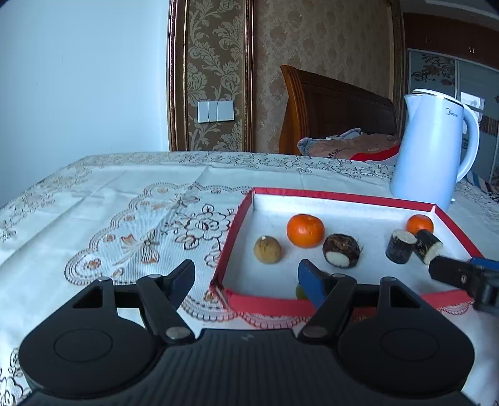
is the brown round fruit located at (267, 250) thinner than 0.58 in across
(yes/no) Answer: No.
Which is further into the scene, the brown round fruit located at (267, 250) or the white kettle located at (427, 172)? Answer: white kettle
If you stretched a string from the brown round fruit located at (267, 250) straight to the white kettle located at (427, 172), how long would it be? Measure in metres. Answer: 0.355
